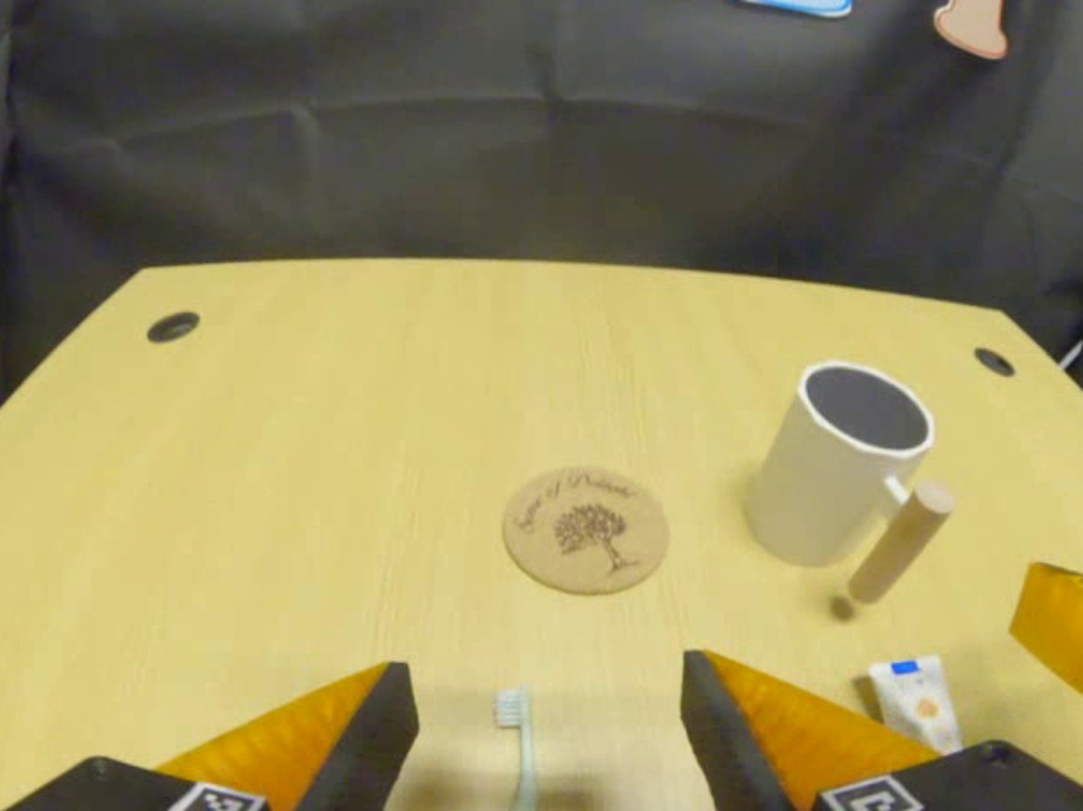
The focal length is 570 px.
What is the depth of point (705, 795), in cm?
19.0
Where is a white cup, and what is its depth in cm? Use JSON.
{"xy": [830, 488], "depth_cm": 26.6}
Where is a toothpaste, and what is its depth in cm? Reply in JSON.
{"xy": [910, 679], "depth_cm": 21.8}
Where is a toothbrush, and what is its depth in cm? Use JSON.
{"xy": [513, 706], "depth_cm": 22.2}
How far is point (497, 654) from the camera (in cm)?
24.8
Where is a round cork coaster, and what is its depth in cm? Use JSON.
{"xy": [585, 524], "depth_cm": 31.4}
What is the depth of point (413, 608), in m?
0.264
